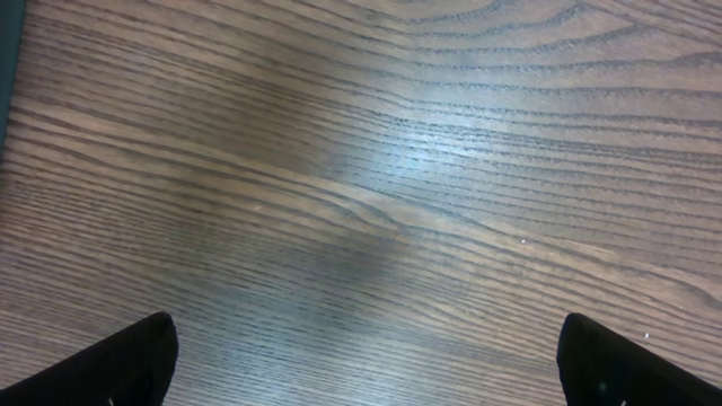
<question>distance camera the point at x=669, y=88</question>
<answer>7.7 inches</answer>
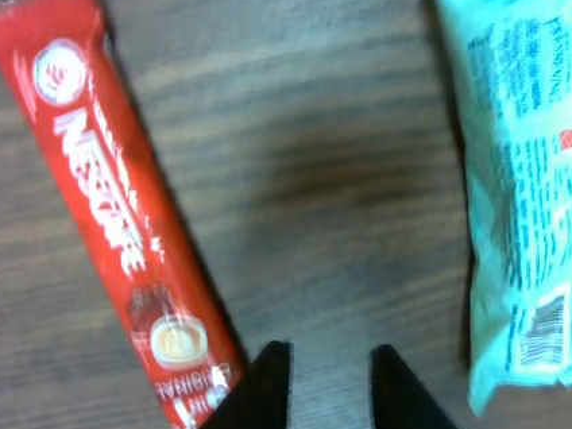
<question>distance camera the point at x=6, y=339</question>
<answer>6.1 inches</answer>
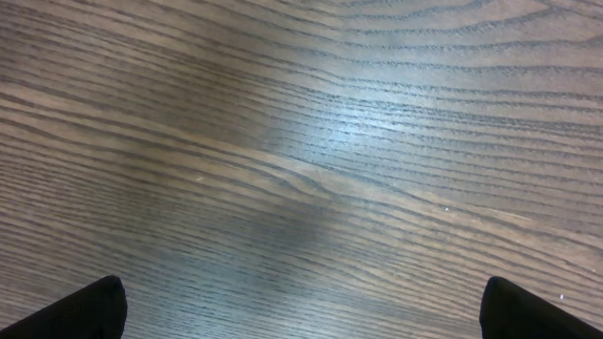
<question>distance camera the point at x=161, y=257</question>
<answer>7.8 inches</answer>
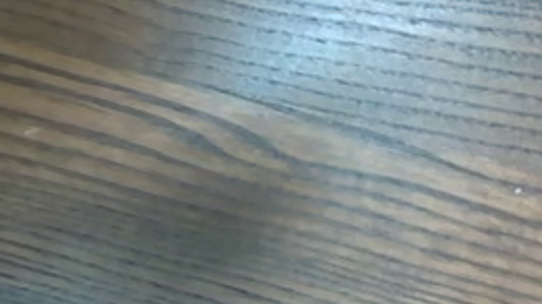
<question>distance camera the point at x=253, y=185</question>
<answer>7.9 inches</answer>
